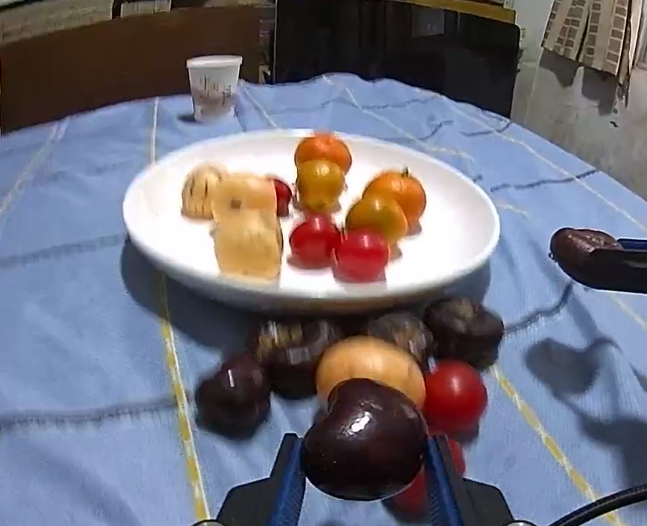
> Looking at this photo, is the dark plum at pixel (362,441) or the point at (534,159) farther from where the picture was taken?
point at (534,159)
> Estimate depth: the point at (403,522). In mm, please. No need to be exact. Digits only.
149
> Find out if the point at (175,39) is farther than 2000 millimeters from the camera
no
> What is the depth value of the point at (190,25), in mm? No need to be exact. Digits only.
1244
> Tell me the distance from the viewpoint to the point at (439,341). In mm, please. No need to be exact. Digits only.
217
> From this vantage point, how far off is the point at (76,10), in mm? No need to be exact. Digits only.
1104
> the depth at the point at (228,60), in mm? No need to be exact. Digits only.
570
> What is the Euclidean distance between the dark plum at pixel (362,441) and the point at (439,341), in mm? No need to be exact. Digits only.
122
